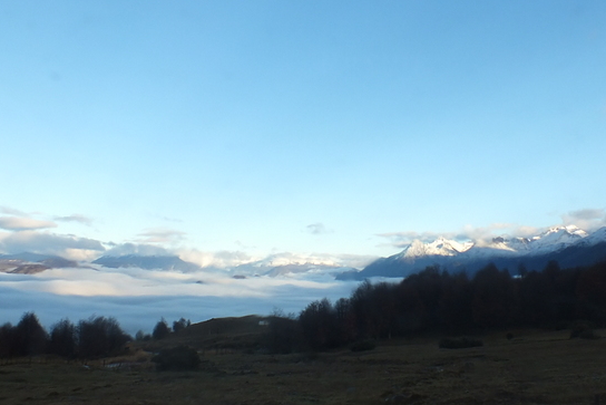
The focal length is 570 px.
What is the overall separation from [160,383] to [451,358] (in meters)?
27.9

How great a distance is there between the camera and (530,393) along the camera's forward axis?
21.8 meters

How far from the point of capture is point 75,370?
6364cm

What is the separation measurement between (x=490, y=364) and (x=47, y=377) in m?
39.1

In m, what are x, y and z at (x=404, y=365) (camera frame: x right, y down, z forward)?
(9.83, 15.29, 53.87)

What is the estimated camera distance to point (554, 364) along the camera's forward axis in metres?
38.6

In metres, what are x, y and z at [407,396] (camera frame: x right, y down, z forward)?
(4.48, 8.11, 24.05)

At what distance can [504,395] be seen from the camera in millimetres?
21580

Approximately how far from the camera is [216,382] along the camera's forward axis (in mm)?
44520

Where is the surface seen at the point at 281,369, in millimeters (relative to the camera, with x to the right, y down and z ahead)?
(-1781, 16430, 57939)

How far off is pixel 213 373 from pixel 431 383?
95.2 ft

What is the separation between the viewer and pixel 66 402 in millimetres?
33124

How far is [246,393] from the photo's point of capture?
33661 millimetres

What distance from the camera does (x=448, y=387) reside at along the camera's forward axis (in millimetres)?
27665

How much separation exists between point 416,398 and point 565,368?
1590cm

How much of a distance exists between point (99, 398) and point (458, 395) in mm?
21240

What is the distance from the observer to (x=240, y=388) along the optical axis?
3700 cm

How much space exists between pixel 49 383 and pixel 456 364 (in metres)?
33.2
